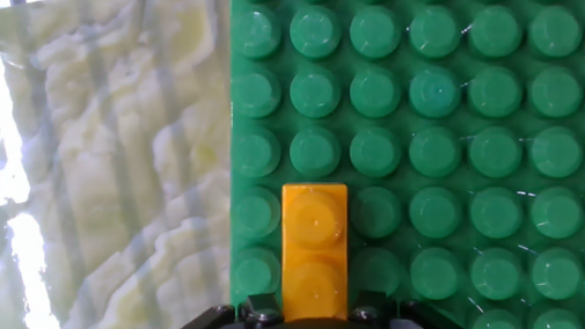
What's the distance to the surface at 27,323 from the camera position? Around 34.3 centimetres.
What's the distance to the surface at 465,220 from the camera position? Around 26.3 centimetres.
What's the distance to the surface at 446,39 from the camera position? Around 25.8 centimetres.
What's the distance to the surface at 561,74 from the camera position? Around 25.6 centimetres.
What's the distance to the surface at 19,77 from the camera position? Around 34.4 centimetres.
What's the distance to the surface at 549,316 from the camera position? Around 25.5 centimetres.
